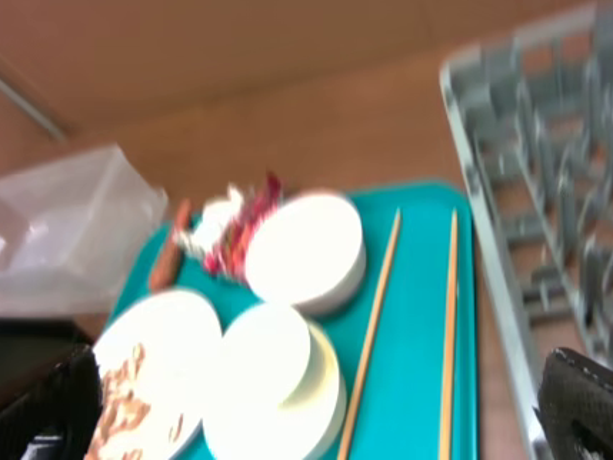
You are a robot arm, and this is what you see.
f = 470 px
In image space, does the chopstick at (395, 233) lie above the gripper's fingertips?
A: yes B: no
A: yes
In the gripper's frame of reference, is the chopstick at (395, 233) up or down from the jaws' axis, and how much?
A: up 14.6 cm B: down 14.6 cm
B: down 14.6 cm
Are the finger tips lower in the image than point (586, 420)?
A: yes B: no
B: no
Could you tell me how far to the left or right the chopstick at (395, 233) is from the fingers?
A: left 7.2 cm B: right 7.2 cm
B: right 7.2 cm
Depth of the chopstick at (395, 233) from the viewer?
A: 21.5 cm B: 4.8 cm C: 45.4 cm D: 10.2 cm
C: 45.4 cm
